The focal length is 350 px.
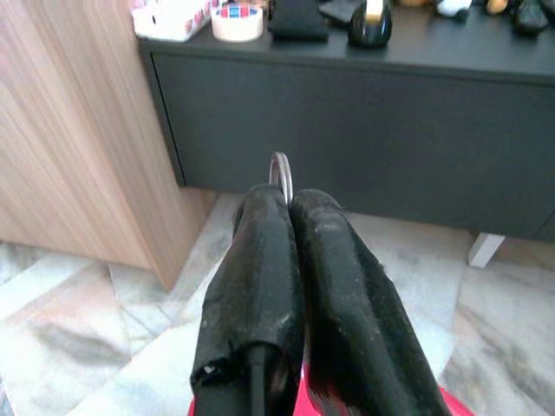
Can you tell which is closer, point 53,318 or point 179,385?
point 179,385

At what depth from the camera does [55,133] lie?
568 mm

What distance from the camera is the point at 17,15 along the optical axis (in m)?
0.428

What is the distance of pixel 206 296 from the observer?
64 mm

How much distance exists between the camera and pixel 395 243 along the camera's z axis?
3.282ft

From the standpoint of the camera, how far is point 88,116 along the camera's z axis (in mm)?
546

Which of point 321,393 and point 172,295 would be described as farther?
point 172,295

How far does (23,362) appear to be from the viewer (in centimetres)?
79.3

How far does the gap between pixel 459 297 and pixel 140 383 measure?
784mm

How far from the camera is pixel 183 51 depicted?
0.599 meters

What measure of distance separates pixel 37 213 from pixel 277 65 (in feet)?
2.041

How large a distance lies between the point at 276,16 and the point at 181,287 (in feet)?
2.213

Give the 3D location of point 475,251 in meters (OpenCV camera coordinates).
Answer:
(0.531, 0.123, 0.915)

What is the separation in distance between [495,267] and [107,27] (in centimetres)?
104.5

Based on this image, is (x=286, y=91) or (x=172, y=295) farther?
(x=172, y=295)

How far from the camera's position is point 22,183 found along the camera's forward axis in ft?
2.304

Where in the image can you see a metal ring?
(280, 172)

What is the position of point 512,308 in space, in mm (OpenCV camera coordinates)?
(583, 255, 848)
